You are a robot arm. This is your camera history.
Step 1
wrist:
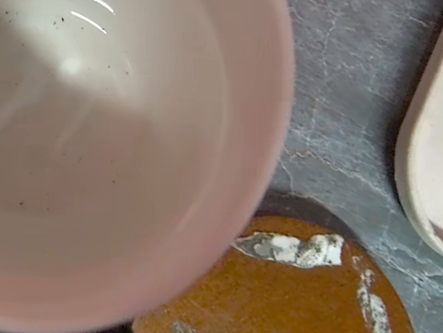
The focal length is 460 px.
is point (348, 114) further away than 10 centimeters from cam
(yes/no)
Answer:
yes
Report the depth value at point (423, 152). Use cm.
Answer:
22.2 centimeters
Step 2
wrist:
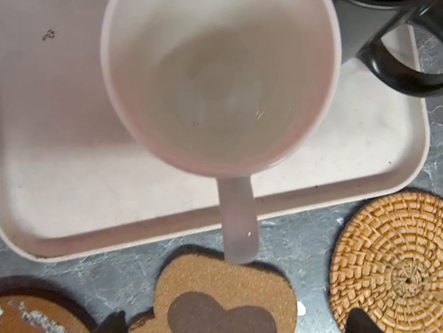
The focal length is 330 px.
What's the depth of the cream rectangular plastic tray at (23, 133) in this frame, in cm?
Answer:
21.2 centimeters
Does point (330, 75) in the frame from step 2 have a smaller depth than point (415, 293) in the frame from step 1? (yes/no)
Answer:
yes
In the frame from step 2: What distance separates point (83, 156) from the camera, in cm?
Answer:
21.3 centimeters
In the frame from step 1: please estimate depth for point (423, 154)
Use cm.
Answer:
22.2 centimeters
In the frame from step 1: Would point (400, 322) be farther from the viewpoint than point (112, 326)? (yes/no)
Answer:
yes
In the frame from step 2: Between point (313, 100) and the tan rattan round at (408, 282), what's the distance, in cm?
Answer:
16.3 centimeters
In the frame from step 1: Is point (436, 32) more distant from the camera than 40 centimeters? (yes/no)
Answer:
no
